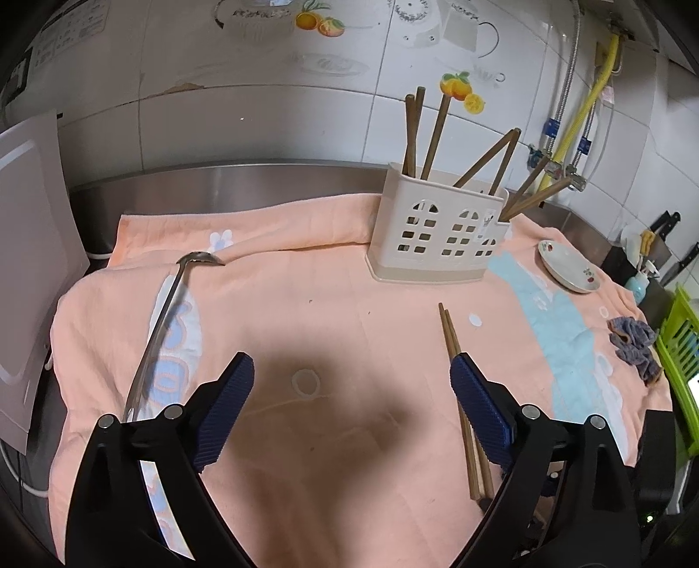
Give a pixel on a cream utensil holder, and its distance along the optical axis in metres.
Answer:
(437, 234), 0.315 metres

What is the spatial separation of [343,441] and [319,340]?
10.4 cm

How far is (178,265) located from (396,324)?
10.06 inches

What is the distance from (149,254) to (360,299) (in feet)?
0.93

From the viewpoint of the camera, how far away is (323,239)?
1.195ft

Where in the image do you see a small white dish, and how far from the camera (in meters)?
[567,266], 0.490 meters

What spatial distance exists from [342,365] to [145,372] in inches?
7.57

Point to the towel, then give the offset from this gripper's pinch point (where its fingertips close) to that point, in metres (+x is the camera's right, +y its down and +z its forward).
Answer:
(331, 306), offset (-0.023, -0.008, 0.166)

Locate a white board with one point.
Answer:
(31,270)

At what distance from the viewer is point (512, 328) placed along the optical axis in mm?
323

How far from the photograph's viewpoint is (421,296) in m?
0.34

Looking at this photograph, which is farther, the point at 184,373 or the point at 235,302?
the point at 235,302

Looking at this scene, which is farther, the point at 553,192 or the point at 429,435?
the point at 553,192

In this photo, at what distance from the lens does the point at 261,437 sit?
176 millimetres

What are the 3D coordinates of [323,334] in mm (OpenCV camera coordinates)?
(-29, 52, 268)

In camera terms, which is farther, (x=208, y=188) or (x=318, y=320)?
(x=208, y=188)

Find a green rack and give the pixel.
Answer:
(682, 344)

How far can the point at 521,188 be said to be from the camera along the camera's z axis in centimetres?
25.9

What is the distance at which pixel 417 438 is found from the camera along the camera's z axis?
0.20 m

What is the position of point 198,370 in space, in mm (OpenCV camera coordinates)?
(-139, 79, 206)

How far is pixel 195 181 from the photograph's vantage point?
293mm

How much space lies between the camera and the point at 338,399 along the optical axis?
0.22 m

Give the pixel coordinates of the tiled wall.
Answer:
[271,114]
